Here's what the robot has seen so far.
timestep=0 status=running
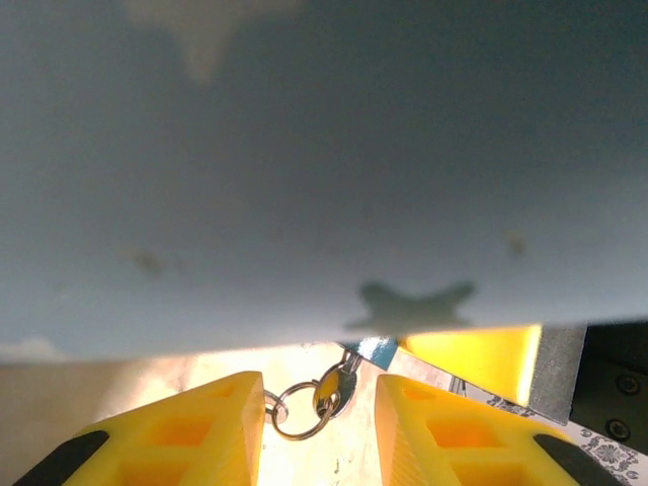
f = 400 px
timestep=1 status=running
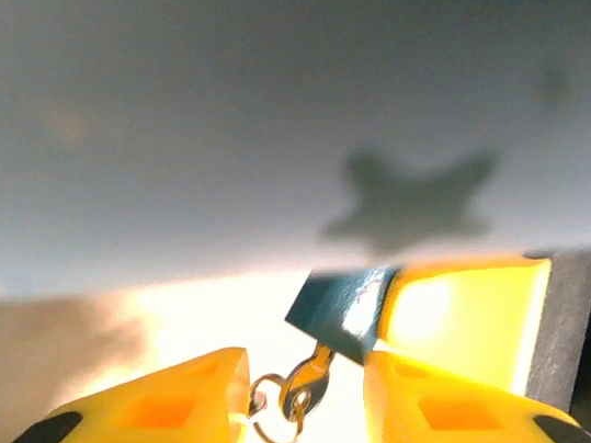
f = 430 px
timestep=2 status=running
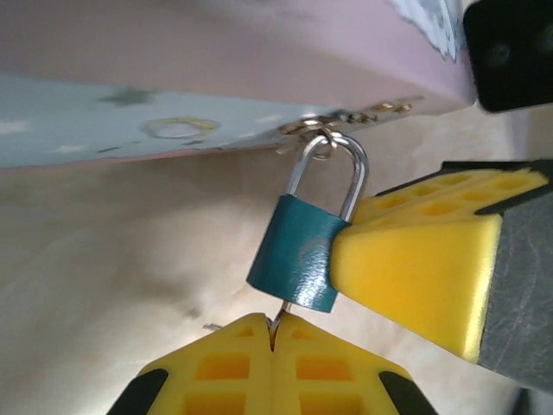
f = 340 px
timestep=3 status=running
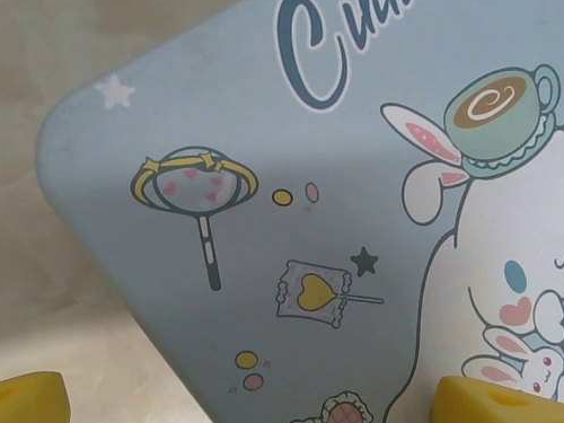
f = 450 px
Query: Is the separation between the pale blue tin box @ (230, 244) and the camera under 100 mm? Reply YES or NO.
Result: YES.
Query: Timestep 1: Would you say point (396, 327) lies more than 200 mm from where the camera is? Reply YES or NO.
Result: NO.
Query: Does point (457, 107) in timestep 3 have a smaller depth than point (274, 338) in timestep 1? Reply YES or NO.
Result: YES.
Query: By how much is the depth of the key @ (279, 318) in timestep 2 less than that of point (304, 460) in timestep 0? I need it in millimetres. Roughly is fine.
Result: 81 mm.
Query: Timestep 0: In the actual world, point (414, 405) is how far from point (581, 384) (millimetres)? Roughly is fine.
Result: Approximately 97 mm.
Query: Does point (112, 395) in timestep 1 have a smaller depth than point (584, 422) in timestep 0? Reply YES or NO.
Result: YES.
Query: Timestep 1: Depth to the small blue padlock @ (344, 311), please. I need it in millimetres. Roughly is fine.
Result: Approximately 86 mm.
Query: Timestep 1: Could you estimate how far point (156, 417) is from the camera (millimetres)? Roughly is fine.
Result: Approximately 74 mm.
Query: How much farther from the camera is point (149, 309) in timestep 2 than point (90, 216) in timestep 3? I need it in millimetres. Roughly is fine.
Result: 40 mm.
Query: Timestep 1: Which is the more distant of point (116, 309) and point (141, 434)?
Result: Point (116, 309).
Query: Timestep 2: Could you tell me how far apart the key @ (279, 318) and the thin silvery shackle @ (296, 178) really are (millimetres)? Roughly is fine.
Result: Approximately 36 mm.
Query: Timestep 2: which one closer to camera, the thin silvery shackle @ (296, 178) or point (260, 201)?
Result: The thin silvery shackle @ (296, 178).
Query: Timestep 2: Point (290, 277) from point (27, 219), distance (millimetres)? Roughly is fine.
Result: Approximately 75 mm.
